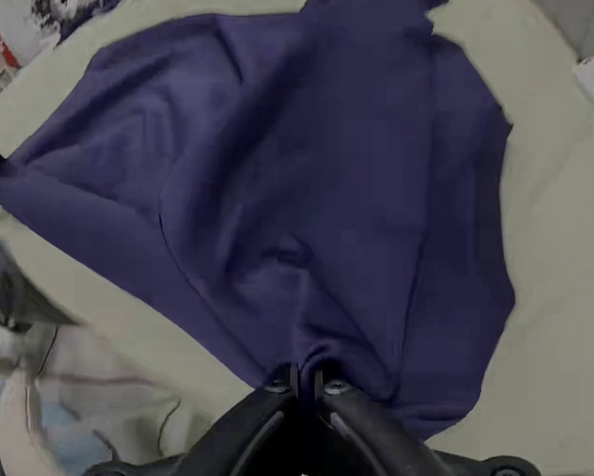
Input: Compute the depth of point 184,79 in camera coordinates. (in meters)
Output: 0.249 m
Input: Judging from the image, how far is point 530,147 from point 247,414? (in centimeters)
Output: 28.9 cm
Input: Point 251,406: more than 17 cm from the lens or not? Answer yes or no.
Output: no
